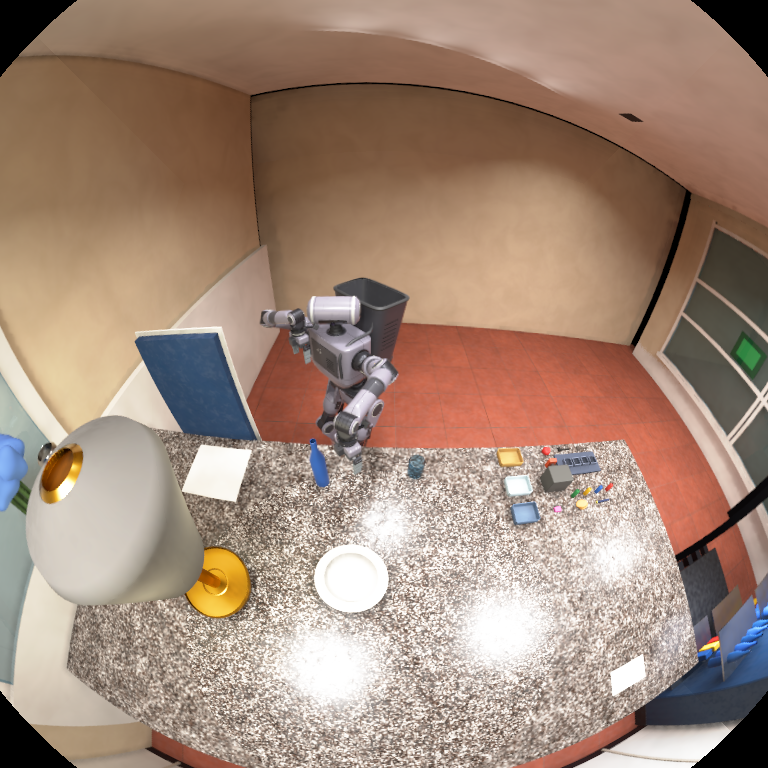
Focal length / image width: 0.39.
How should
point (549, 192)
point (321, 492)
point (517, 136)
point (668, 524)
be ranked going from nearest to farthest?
point (321, 492) → point (668, 524) → point (517, 136) → point (549, 192)

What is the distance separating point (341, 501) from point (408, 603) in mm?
494

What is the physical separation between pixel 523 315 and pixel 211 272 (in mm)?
3887

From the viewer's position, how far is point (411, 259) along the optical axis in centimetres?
339.3

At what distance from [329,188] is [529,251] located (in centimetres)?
256.4

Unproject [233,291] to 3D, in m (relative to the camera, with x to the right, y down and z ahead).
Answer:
(-1.351, -0.831, 2.338)

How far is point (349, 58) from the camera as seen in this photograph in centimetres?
121.7

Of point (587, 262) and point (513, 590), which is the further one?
point (587, 262)

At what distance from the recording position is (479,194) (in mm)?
2801

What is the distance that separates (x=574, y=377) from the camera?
10.788ft

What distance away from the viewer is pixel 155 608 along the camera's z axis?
666 millimetres

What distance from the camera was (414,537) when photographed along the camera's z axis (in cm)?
104.0

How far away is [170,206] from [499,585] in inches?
107.13

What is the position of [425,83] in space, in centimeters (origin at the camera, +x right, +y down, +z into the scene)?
(39.4, -285.0, 175.3)

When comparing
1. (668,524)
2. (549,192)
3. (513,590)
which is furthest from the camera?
(549,192)

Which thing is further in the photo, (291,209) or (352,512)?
(291,209)

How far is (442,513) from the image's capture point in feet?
3.671

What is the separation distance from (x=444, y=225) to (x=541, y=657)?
3.762m

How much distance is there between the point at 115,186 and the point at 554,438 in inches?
152.07

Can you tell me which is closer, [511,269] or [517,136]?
[517,136]

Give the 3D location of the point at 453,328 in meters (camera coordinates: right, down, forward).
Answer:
(0.957, -0.764, 3.958)

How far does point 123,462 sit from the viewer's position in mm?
368

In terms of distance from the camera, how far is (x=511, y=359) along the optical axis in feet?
11.442
